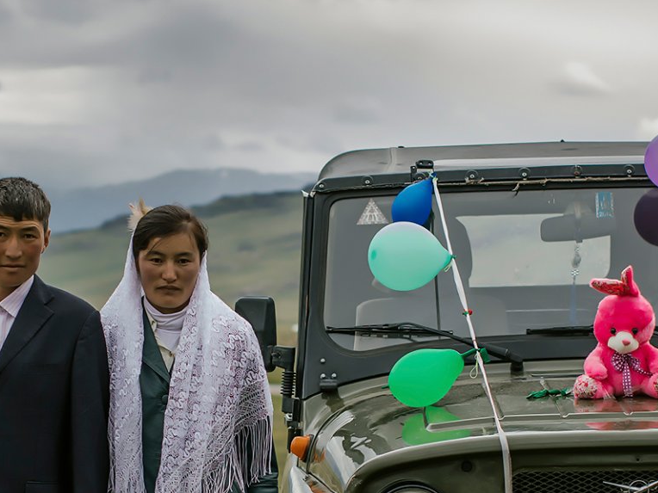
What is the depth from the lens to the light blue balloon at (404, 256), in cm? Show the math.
Edge pixels: (368, 256), (451, 256)
Real size parallel to the image plane ≈ 28.9 cm
Size in pixels = 451 − 368 = 83 px
Focal length ≈ 1520 px
Distance = focal length × real size / size in pixels = 1520 × 28.9 / 83 = 529.3 cm
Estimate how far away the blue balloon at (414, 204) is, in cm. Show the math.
Edge pixels: (424, 178), (423, 226)
Real size parallel to the image plane ≈ 17.9 cm
Size in pixels = √((424 − 423)² + (226 − 178)²) = 48 px
Distance = focal length × real size / size in pixels = 1520 × 17.9 / 48 = 566.8 cm
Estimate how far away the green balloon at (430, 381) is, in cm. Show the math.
Edge pixels: (389, 372), (462, 371)
Real size parallel to the image plane ≈ 23.5 cm
Size in pixels = √((462 − 389)² + (372 − 371)²) = 73 px
Distance = focal length × real size / size in pixels = 1520 × 23.5 / 73 = 489.3 cm
